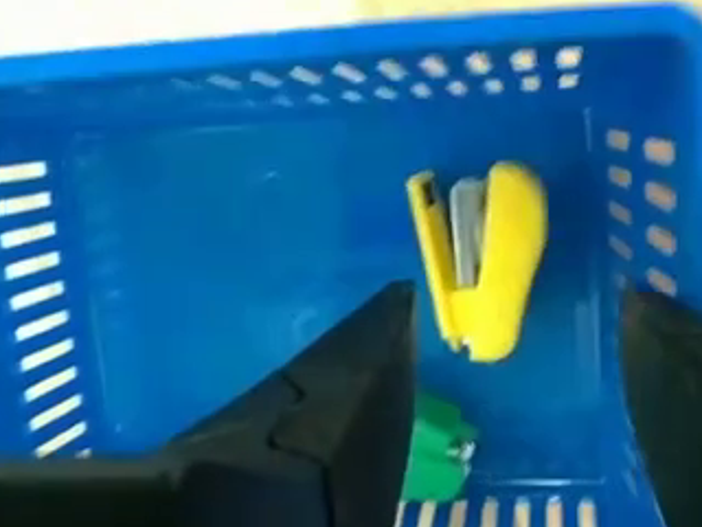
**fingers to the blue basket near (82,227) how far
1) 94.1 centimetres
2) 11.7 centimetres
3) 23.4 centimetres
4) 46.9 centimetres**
2) 11.7 centimetres

